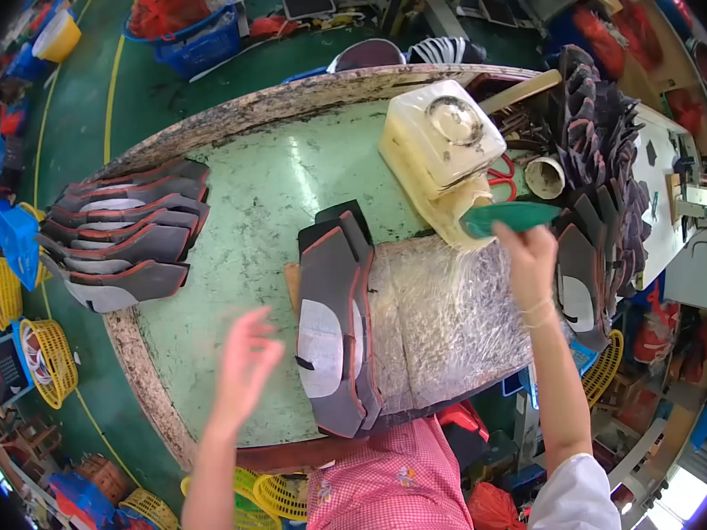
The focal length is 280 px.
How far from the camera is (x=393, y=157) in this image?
35.0 centimetres

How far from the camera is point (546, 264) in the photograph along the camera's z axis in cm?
25.5

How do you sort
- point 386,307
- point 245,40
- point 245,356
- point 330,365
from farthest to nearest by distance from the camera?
point 245,40 > point 386,307 > point 330,365 > point 245,356

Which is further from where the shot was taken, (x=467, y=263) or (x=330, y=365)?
(x=467, y=263)

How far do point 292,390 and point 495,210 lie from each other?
394 mm

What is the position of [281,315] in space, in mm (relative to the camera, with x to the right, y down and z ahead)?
(-106, 74, 390)

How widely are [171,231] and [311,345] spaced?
0.246 metres

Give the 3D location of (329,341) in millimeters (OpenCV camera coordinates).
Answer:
(-30, 95, 334)

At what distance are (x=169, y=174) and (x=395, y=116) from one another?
0.334 meters

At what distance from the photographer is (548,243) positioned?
0.253m

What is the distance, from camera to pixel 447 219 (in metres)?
0.338

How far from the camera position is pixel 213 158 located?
0.354 meters

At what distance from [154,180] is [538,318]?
554 millimetres

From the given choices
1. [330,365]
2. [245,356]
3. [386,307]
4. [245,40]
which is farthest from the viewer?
[245,40]

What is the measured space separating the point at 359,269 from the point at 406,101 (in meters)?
0.216

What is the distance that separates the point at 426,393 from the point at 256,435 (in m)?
0.308

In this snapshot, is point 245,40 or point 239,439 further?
point 245,40

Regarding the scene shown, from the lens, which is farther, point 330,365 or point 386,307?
point 386,307

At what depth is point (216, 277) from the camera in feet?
1.229

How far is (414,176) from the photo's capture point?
32.9 cm

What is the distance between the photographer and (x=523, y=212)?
0.264 m

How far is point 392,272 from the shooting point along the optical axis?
0.367 m

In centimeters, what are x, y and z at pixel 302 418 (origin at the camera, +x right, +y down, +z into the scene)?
(-8.7, 26.2, 41.1)
